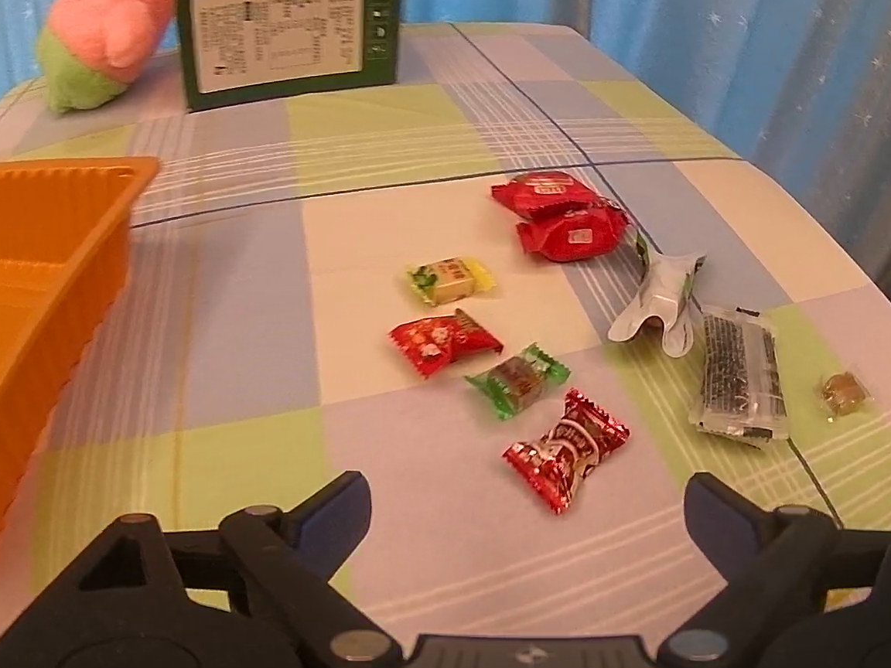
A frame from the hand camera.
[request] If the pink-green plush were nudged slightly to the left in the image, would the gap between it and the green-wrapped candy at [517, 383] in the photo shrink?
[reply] no
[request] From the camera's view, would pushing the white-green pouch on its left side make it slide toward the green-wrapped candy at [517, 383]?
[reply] no
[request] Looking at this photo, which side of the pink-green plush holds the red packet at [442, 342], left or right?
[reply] right
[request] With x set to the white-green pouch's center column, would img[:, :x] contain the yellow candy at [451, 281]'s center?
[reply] yes
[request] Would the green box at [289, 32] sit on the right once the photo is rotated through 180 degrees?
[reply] yes
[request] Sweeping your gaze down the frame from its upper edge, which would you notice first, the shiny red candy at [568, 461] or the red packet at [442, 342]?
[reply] the red packet
